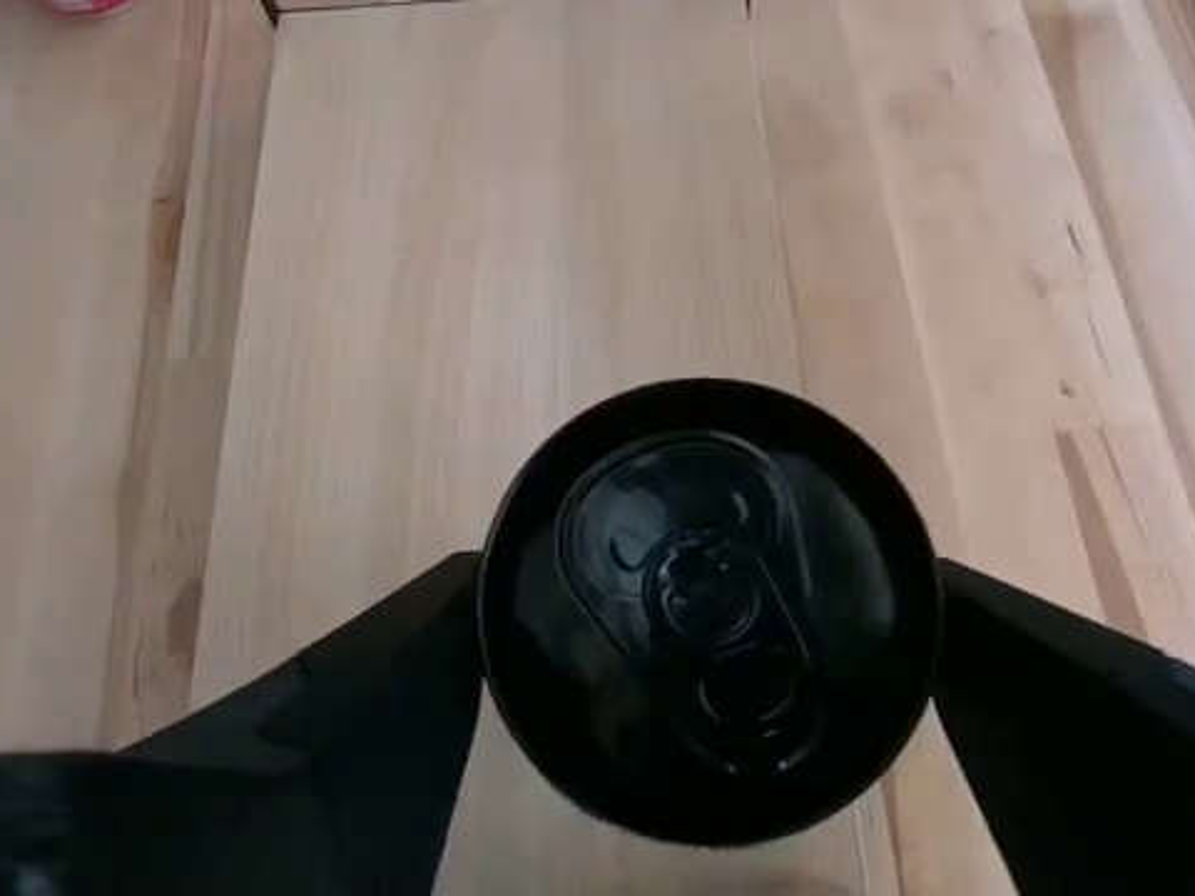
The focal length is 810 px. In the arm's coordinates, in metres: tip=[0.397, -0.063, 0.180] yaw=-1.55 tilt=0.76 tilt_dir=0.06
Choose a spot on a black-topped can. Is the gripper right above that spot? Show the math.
Black-topped can: pixel (710, 606)
Going straight down, the gripper lands at: (722, 584)
Offset right in the picture ≈ -0.003 m
Offset up in the picture ≈ -0.007 m
Picture right, in the arm's axes = (cos(yaw), sin(yaw)) = (cos(-1.55), sin(-1.55)) = (0.021, -1.000)
Picture up, in the arm's axes = (-sin(yaw), cos(yaw)) = (1.000, 0.021)
Move = offset right × picture right + offset up × picture up = -0.003 × (0.021, -1.000) + (-0.007) × (1.000, 0.021) = (-0.007, 0.003) m
New position = tip + move = (0.397, -0.063) + (-0.007, 0.003) = (0.390, -0.060) m
Distance to move = √((-0.007)² + 0.003²) = 0.008 m
Lined up (within 0.02 m)? 0.008 < 0.02, so yes
